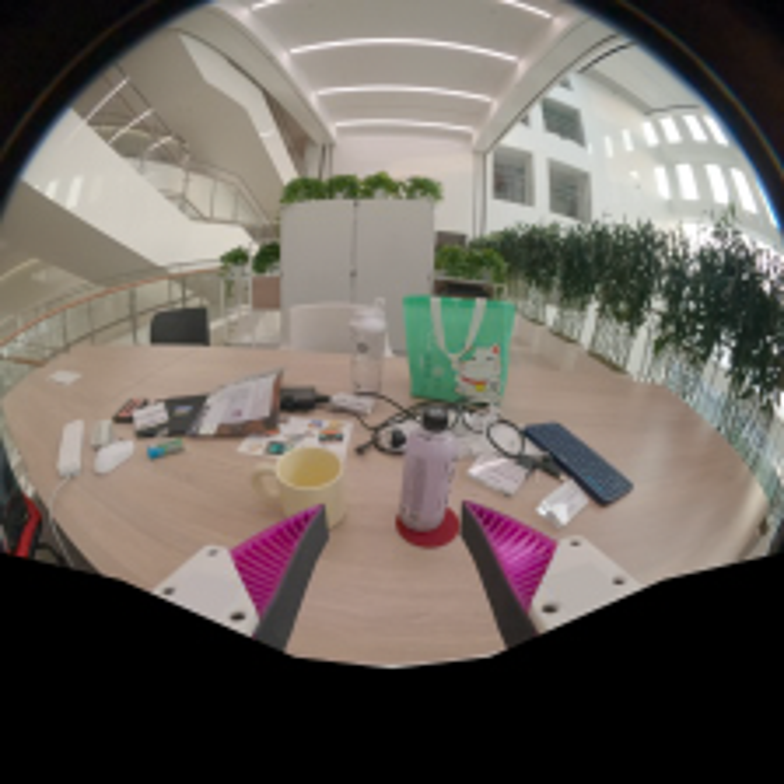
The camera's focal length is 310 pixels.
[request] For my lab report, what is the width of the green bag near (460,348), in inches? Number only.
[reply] 9.5
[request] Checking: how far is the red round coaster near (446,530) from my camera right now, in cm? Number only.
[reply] 39.6
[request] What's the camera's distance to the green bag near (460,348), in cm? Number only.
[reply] 70.7
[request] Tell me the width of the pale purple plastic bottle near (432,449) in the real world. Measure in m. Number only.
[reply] 0.059
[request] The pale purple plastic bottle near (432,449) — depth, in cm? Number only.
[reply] 34.2
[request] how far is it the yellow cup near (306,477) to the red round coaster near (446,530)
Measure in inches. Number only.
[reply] 8.6
